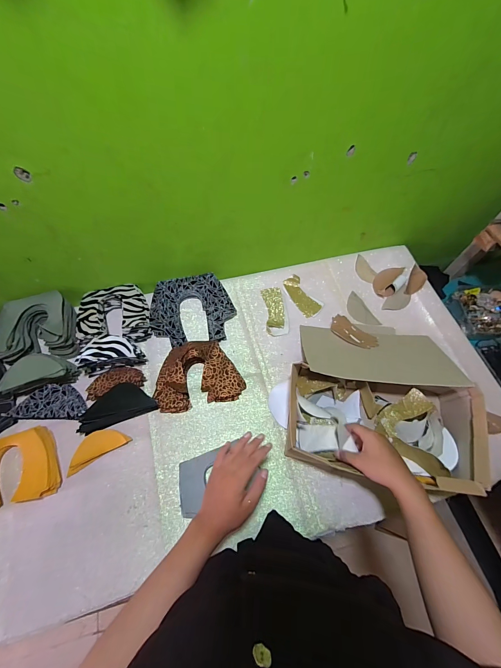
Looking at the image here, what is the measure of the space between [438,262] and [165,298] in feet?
2.992

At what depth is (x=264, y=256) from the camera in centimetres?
71.6

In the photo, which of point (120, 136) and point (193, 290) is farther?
point (193, 290)

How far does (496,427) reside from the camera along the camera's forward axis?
607 mm

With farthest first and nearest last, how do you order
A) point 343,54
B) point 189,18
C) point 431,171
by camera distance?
point 431,171 > point 343,54 > point 189,18

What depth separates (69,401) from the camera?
23.05 inches

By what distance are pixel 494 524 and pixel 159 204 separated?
140.9cm

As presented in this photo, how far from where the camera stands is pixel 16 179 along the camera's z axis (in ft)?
1.437

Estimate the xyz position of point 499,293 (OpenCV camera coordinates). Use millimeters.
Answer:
(751, -123, 866)

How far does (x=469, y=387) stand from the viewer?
55.9 cm

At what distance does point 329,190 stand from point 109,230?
468 mm

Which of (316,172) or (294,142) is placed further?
(316,172)

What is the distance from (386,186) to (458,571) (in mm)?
692

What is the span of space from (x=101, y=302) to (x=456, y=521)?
157.9cm

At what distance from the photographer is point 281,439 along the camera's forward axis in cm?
58.8

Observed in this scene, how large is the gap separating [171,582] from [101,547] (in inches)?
9.05

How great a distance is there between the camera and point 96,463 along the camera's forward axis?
1.833ft

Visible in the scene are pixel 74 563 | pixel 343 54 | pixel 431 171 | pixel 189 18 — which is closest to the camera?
pixel 189 18

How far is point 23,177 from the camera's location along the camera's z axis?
436mm

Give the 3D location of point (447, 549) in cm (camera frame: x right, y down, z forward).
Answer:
(24.9, 27.2, 36.7)

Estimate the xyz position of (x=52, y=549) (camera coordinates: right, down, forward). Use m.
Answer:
(-0.349, 0.378, 0.500)

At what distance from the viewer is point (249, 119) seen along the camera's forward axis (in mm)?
454

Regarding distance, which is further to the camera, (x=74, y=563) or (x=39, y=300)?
(x=39, y=300)
